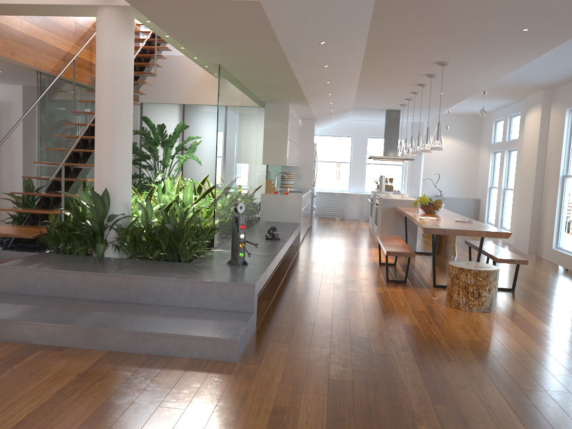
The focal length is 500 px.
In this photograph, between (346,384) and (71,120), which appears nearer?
(346,384)

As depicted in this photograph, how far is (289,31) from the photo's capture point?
3820 millimetres

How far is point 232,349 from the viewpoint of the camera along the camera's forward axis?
3164 mm

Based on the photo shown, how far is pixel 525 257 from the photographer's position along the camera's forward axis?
7939 mm

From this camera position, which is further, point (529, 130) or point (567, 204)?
point (529, 130)

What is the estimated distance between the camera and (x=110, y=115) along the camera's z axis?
4385mm

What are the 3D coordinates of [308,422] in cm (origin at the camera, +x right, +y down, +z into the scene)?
(11, 103, 247)

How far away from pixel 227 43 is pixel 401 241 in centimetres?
341

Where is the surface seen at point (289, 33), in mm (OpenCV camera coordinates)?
(24, -1418, 3886)

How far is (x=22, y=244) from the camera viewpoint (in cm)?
494

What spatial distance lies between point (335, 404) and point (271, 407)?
349 mm

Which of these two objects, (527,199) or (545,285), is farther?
(527,199)

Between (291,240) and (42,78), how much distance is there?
369 centimetres

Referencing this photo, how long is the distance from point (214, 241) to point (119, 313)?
5.79 feet

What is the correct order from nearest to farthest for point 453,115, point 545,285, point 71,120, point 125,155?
1. point 125,155
2. point 545,285
3. point 71,120
4. point 453,115

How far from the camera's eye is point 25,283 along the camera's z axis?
3.93 meters

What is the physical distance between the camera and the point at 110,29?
4314 mm

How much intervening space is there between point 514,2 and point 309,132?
6.85 m

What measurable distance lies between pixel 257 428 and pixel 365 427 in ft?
1.74

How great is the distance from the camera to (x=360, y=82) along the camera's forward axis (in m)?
7.18

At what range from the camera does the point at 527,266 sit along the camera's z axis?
718 cm

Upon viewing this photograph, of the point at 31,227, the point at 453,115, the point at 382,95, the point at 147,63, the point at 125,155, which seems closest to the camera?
the point at 125,155

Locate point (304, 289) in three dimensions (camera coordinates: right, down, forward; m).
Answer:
(0.20, 0.78, 5.18)
